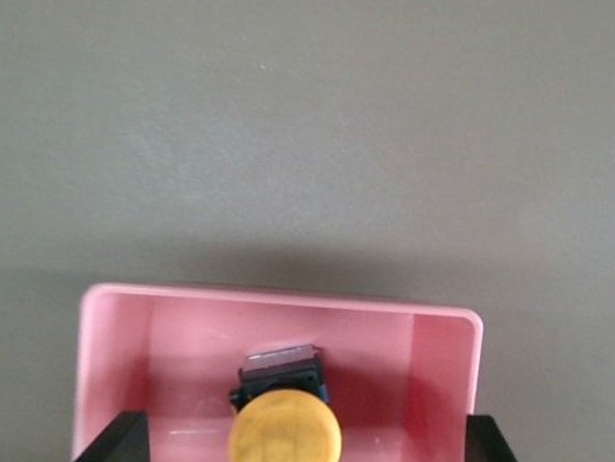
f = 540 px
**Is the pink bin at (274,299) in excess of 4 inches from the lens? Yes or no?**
yes

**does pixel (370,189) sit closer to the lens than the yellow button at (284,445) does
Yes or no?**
no

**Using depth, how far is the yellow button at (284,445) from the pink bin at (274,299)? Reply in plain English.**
Estimated: 2.0 inches.

